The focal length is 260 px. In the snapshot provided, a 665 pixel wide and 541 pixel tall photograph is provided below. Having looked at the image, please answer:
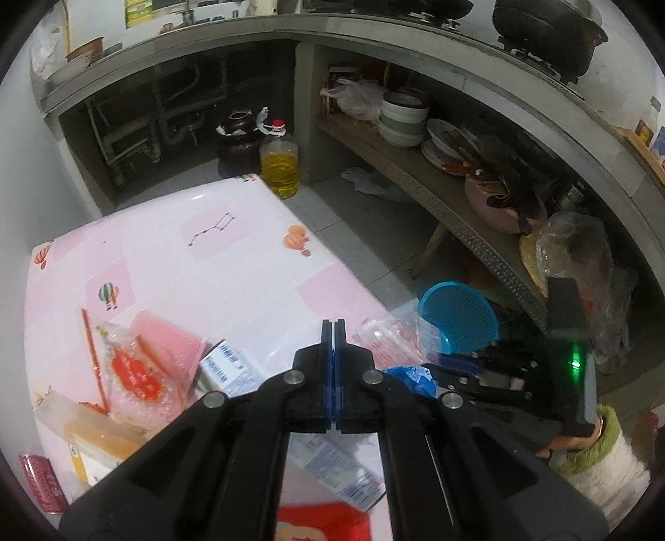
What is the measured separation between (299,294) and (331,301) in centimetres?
3.8

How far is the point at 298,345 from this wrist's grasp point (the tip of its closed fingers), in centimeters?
15.0

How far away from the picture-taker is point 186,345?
0.735 ft

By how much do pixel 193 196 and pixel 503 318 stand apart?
101.0 cm

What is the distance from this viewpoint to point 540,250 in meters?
0.367

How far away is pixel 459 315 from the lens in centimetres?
71.4

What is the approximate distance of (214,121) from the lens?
3.584ft

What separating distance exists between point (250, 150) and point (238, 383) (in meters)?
1.045

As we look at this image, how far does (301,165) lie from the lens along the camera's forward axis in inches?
42.47

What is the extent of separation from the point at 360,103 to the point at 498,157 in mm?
502

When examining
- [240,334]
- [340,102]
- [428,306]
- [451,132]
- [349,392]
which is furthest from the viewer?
[340,102]

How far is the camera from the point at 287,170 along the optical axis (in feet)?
3.269

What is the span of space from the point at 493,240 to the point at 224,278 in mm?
603

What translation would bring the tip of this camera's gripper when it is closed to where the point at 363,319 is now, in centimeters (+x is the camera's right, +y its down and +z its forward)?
(3.4, 2.8, 15.9)

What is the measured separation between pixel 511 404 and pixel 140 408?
1.144 ft

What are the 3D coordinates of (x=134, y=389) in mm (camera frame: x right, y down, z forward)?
(-207, 129, 180)

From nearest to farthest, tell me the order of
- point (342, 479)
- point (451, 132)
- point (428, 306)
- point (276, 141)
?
point (342, 479) < point (451, 132) < point (428, 306) < point (276, 141)

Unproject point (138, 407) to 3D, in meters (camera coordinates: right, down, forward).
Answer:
(-0.209, 0.151, 0.179)

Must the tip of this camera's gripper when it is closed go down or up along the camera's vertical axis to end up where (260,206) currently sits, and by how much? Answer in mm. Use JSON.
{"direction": "up", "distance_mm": 127}

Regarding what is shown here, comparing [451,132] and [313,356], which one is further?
[451,132]

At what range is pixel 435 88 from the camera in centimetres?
83.3

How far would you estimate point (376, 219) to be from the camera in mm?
1069

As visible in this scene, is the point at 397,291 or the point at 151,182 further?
the point at 151,182

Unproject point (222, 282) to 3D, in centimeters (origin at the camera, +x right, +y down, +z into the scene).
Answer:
(-14.0, 2.2, 29.9)

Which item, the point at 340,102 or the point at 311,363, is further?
the point at 340,102

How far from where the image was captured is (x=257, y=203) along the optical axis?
38.4cm

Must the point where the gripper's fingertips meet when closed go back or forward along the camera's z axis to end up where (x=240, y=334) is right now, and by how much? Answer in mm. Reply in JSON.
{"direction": "forward", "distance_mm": 134}
